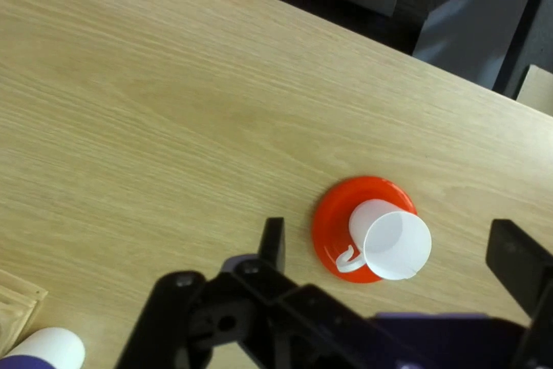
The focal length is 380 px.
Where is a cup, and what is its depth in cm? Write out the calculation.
Pixel: (390, 233)
Edge pixels: (376, 274), (399, 207)
Size in the image = √((399 - 376)² + (274 - 207)²) = 71 px
Real size ≈ 7.3 cm
Depth = focal length × real size / size in the image = 380 × 7.3 / 71 = 39.1 cm
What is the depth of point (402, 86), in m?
0.454
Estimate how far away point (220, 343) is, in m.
0.115
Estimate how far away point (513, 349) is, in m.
0.085
